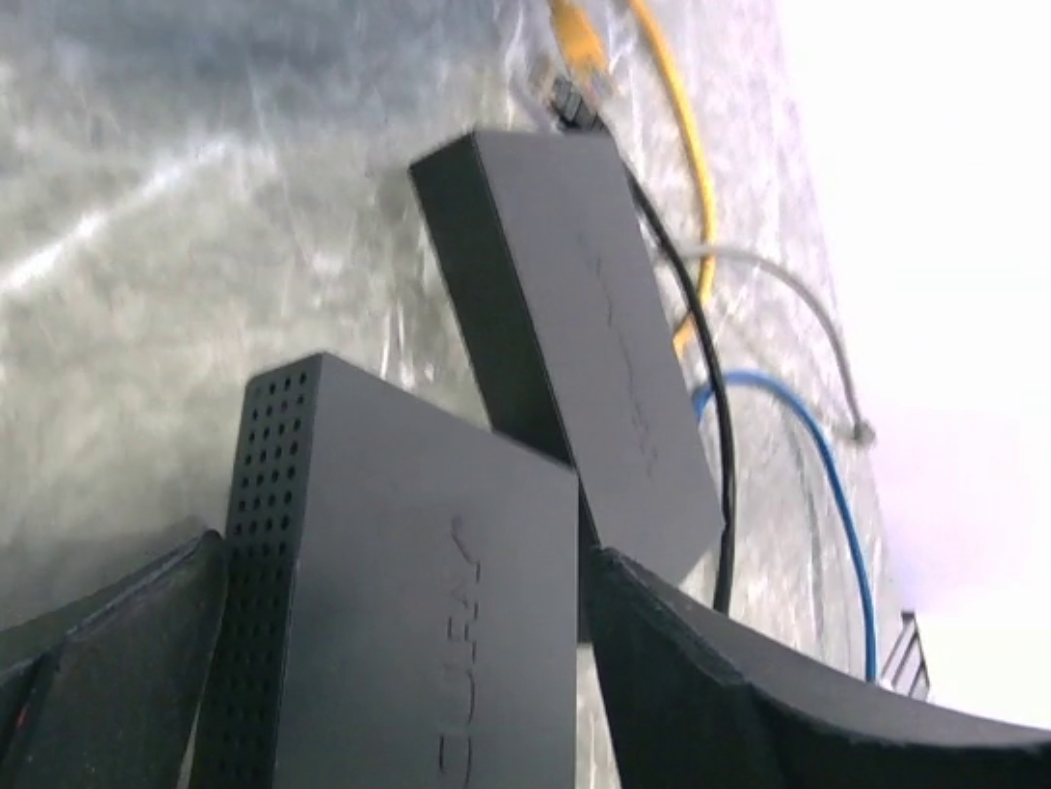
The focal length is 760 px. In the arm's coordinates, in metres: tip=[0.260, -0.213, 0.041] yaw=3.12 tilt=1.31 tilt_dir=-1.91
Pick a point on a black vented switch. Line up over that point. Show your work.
Black vented switch: pixel (384, 780)
Where the gripper would land: (385, 559)
Error right in the image ≈ 0.001 m
Error up in the image ≈ -0.041 m
Image right, in the arm's axes = (cos(yaw), sin(yaw)) = (cos(3.12), sin(3.12)) = (-1.000, 0.022)
Image up, in the arm's axes = (-sin(yaw), cos(yaw)) = (-0.022, -1.000)
Move = error right × image right + error up × image up = 0.001 × (-1.000, 0.022) + (-0.041) × (-0.022, -1.000) = (0.000, 0.041) m
Target = tip + move = (0.260, -0.213) + (0.000, 0.041) = (0.260, -0.172) m
Distance to move = √(0.000² + 0.041²) = 0.041 m
Lined up already (within 0.02 m)? 0.041 ≥ 0.02, so no
